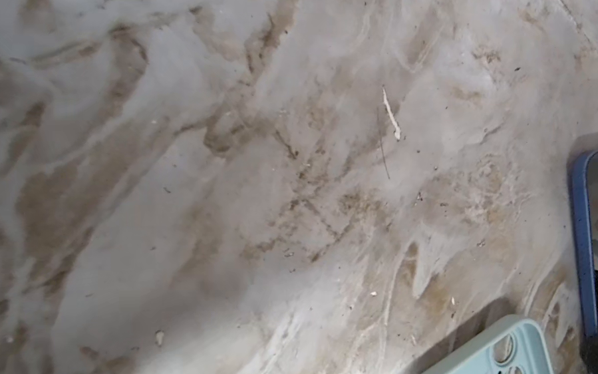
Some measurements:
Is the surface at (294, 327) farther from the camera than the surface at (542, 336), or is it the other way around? The surface at (542, 336).
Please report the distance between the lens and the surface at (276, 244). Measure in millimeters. 156mm.
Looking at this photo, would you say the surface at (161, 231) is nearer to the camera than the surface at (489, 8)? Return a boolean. True
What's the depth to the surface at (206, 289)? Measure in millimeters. 146mm.
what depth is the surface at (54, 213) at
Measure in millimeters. 135mm.
